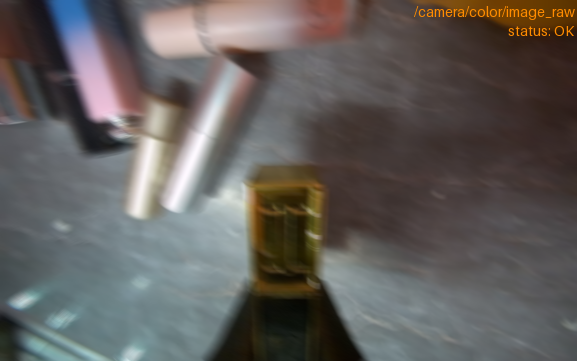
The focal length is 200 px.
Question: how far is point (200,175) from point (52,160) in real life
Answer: Approximately 12.6 centimeters

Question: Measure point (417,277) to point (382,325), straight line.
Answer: Approximately 3.7 centimeters

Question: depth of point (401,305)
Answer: Approximately 11.9 centimeters

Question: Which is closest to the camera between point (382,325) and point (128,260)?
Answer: Point (382,325)

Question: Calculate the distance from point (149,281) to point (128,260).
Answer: Approximately 2.1 centimeters

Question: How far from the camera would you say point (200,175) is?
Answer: Approximately 10.2 centimeters

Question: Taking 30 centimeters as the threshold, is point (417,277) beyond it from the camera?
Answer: No

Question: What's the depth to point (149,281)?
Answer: Approximately 15.2 centimeters

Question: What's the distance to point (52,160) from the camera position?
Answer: Approximately 14.1 centimeters

